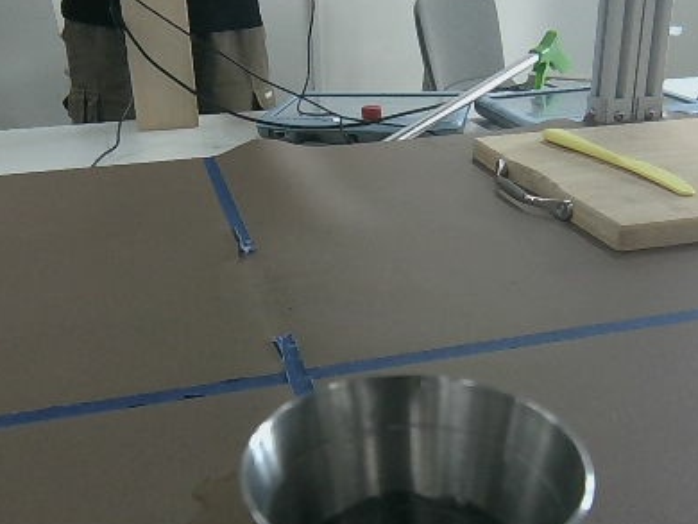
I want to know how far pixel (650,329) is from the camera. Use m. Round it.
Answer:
0.40 m
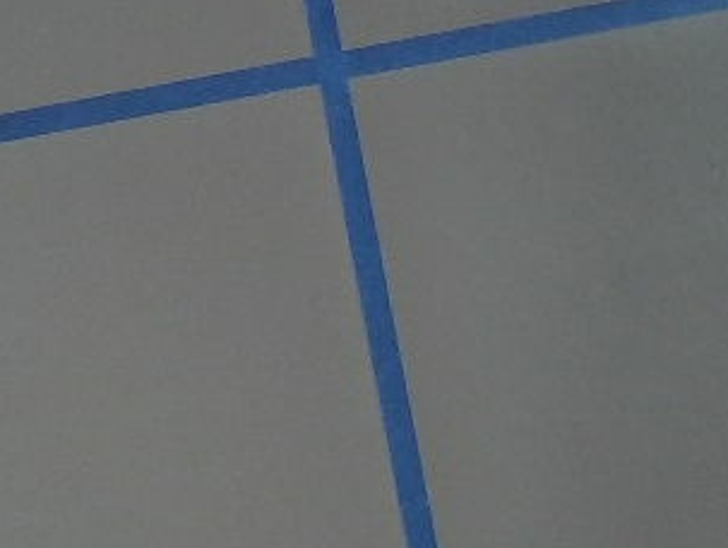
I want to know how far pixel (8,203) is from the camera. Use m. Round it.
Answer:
0.38 m
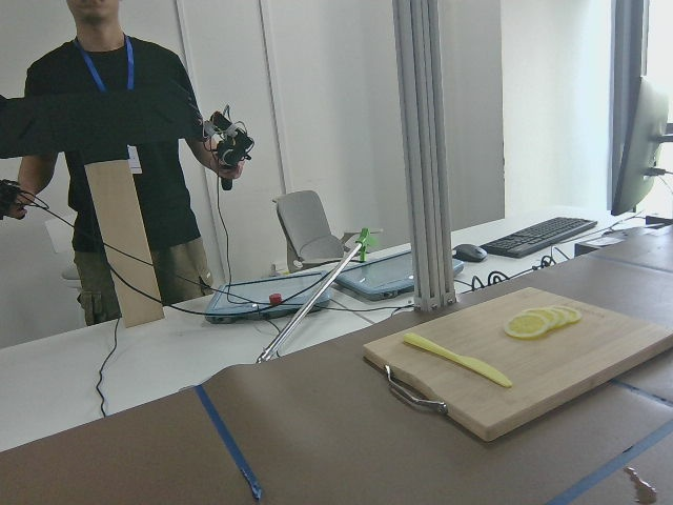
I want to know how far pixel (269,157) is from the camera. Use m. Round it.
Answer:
2.63 m
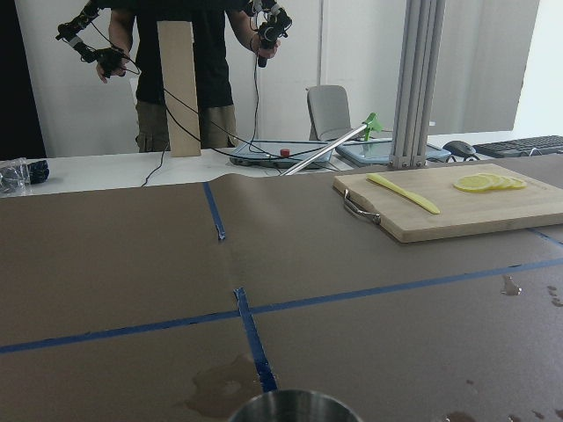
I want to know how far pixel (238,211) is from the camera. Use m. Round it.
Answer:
0.60 m
